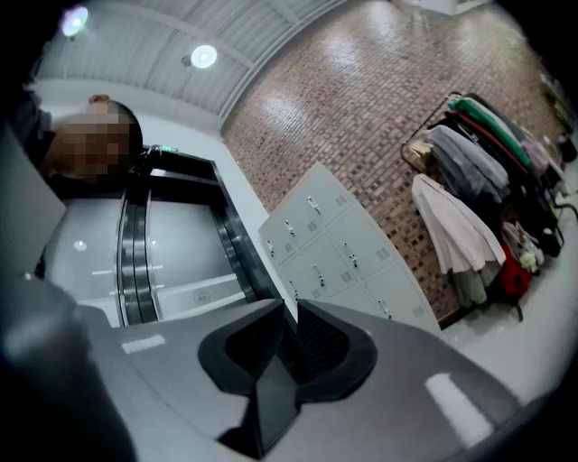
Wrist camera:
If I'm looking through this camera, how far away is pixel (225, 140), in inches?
Approx. 112.8 in

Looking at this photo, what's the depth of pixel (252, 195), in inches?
Approx. 78.6 in

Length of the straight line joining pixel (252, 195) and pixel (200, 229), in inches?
Approx. 37.9 in

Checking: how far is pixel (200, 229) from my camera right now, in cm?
Approx. 127.1 cm

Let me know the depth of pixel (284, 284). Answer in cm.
Approx. 121.2 cm

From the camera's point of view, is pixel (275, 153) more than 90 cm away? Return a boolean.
True

